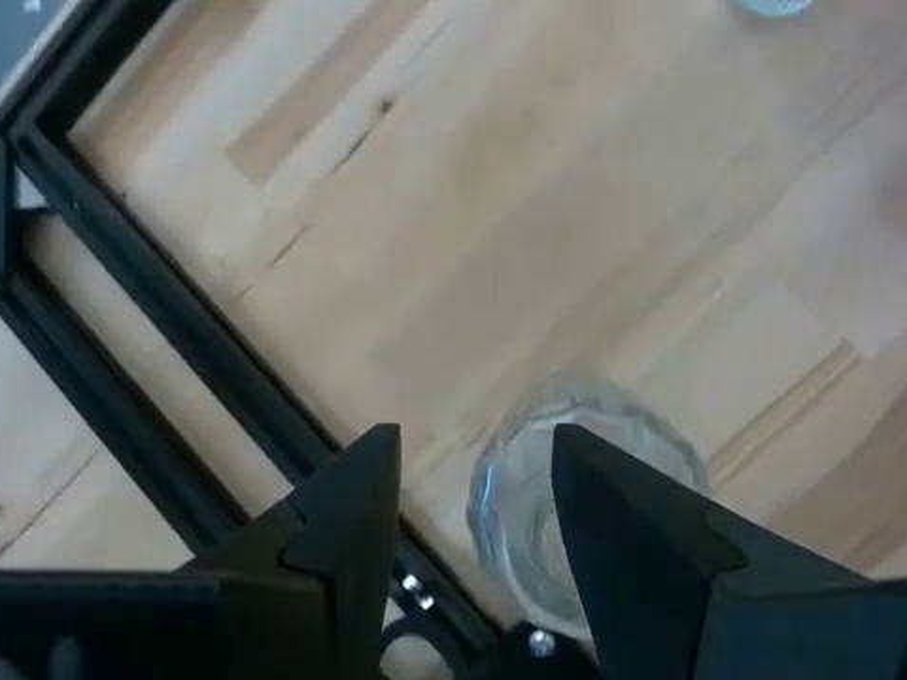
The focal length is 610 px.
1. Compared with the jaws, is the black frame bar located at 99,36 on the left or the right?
left
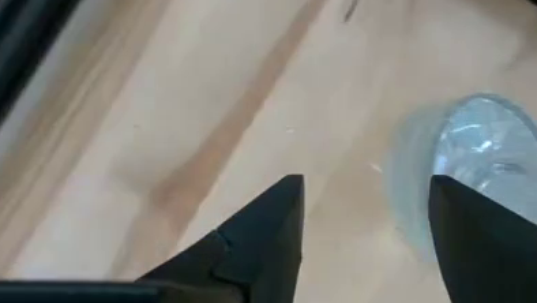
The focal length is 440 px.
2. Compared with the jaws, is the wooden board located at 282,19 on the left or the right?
left
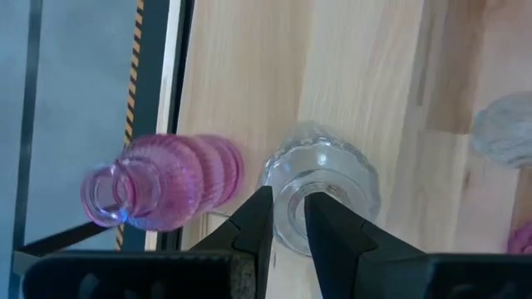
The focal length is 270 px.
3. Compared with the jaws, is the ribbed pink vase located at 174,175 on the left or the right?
left
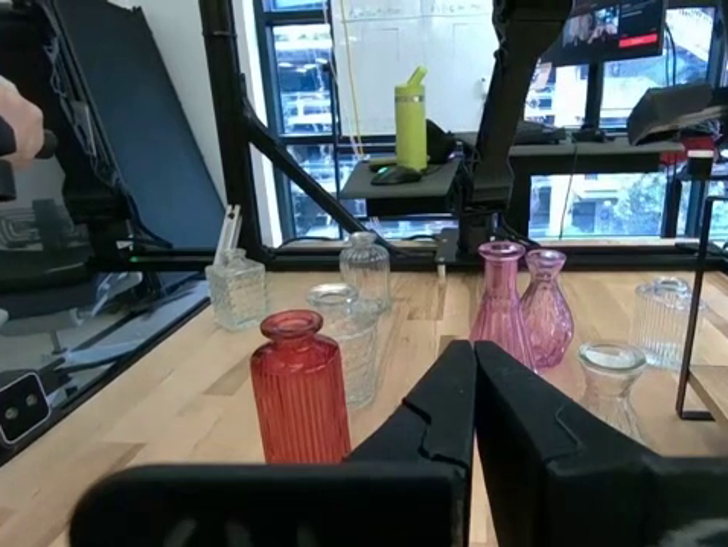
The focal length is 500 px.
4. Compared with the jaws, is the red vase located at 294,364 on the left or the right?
left
